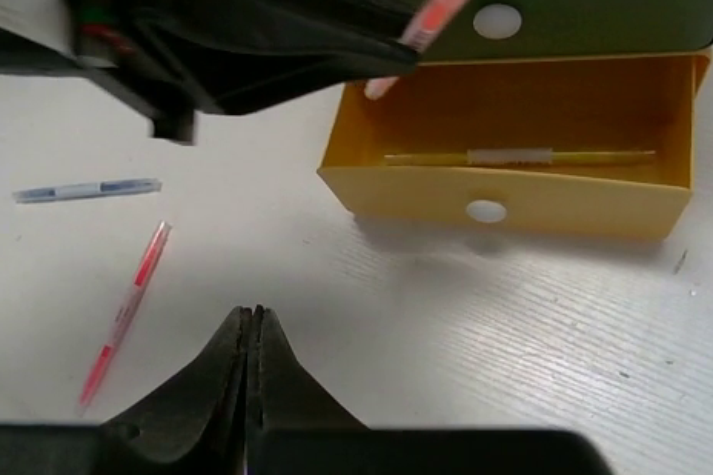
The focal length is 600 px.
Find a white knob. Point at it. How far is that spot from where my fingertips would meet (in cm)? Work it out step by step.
Where the fingertips would meet: pixel (254, 322), depth: about 14.9 cm
White knob: pixel (497, 22), depth: about 28.1 cm
Forward = object depth - fingertip depth = 28.1 - 14.9 = 13.2 cm
Right of the fingertips: about 10.8 cm
Down from the fingertips: about -12.6 cm
Straight-line distance = sqrt(forward^2 + right^2 + down^2) = sqrt(13.2^2 + 10.8^2 + (-12.6)^2) = 21.2 cm
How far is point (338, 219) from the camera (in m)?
0.408
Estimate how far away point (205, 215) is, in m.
0.451
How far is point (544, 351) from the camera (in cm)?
33.0
